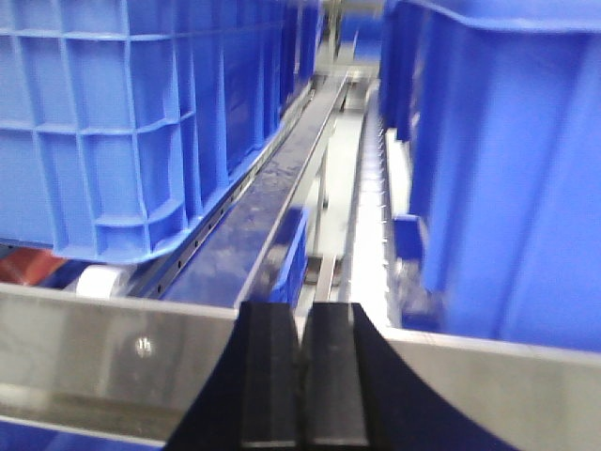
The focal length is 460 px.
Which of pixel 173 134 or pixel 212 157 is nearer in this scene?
pixel 173 134

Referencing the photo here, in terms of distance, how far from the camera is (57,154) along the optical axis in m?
0.265

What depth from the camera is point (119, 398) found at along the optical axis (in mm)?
244

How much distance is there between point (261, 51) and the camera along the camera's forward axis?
1.600 feet

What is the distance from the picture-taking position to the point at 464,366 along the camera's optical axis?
0.216 meters

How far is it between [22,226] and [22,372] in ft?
0.299

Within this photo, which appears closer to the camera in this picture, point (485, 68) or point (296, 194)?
point (485, 68)

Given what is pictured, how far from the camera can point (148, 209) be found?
28.9 cm

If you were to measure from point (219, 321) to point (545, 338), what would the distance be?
0.524 feet

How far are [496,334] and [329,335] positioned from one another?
0.166 meters

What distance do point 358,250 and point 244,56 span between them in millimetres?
212

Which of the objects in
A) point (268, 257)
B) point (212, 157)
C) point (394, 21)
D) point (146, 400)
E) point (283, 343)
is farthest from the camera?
point (394, 21)

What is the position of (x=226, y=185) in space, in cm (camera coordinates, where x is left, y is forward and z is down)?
(6.4, 40.6, -2.2)

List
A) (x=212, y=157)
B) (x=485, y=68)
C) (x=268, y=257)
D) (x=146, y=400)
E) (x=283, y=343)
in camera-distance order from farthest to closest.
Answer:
(x=212, y=157) > (x=268, y=257) > (x=146, y=400) > (x=485, y=68) > (x=283, y=343)

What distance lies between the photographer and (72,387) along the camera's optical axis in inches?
9.77

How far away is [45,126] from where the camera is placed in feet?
0.839

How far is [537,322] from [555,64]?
12.1cm

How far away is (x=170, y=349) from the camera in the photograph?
9.34 inches

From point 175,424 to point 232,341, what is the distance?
0.175 m

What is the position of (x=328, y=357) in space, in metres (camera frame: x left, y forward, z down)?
(-0.006, 0.092, 0.029)

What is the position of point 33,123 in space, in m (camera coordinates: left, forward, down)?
(0.145, 0.255, -0.048)

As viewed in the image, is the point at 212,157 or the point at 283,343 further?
the point at 212,157

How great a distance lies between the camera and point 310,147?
21.54 inches
